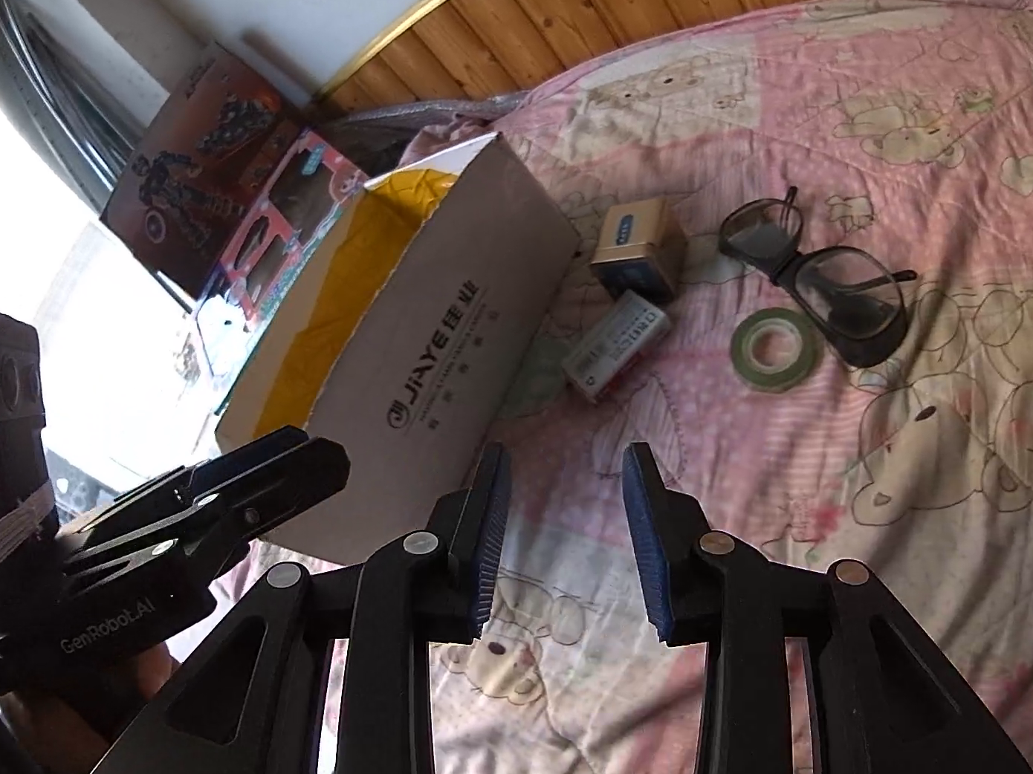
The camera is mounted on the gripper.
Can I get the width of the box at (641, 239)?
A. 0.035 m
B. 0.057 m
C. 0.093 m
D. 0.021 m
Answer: B.
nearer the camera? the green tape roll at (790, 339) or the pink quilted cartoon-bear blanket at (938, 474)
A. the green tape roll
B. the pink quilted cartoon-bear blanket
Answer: B.
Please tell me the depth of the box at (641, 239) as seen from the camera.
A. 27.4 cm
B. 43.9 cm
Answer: A.
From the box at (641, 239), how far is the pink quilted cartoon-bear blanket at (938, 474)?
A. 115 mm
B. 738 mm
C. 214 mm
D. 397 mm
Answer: C.
